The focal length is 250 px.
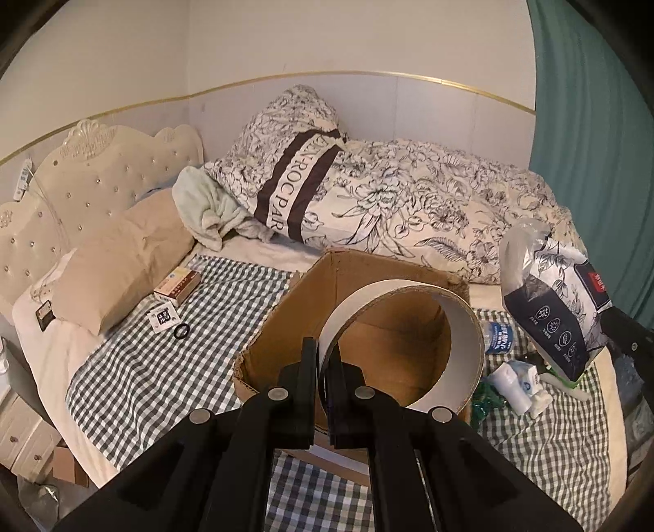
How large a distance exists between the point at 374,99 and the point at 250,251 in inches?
38.09

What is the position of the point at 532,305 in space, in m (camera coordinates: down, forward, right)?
(0.013, 0.096, 0.114)

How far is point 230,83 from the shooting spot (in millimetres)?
1123

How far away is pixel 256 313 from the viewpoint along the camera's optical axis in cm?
49.4

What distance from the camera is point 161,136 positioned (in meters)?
1.124

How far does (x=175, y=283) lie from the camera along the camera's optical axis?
525 millimetres

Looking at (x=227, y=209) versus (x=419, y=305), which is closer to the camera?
(x=419, y=305)

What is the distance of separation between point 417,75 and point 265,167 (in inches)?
36.49

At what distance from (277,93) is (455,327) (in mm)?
1469

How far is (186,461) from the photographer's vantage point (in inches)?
1.75

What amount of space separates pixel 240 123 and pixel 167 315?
1.314 metres

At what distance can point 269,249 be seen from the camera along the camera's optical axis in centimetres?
70.3

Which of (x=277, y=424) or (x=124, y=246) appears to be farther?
(x=124, y=246)

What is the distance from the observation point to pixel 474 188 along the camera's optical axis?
25.31 inches

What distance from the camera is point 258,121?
77.0cm

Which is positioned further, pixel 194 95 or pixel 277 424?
pixel 194 95

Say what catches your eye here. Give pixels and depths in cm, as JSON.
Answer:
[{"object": "open cardboard box", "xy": [286, 327], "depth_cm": 32.1}]

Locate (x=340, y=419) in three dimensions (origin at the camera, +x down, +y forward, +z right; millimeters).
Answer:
(42, 69, 7)
